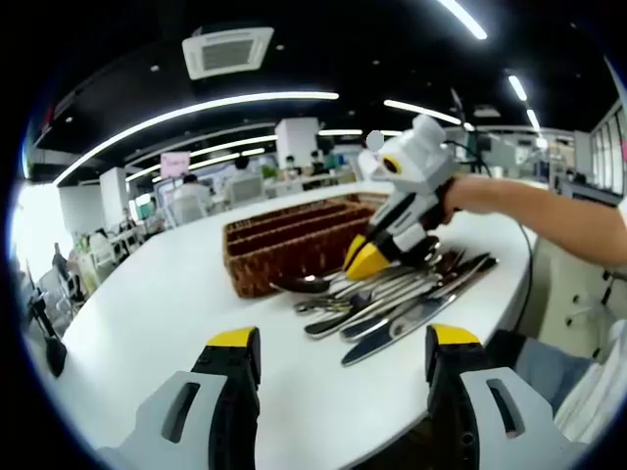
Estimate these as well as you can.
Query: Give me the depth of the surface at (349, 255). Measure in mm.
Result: around 245 mm
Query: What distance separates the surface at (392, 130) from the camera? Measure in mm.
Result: around 4075 mm
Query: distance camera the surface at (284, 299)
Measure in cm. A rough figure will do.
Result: around 22 cm
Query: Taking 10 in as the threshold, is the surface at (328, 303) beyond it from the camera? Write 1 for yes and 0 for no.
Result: 0
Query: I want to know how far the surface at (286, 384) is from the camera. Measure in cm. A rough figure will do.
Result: around 11 cm
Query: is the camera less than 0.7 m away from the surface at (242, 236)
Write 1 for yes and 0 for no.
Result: 1
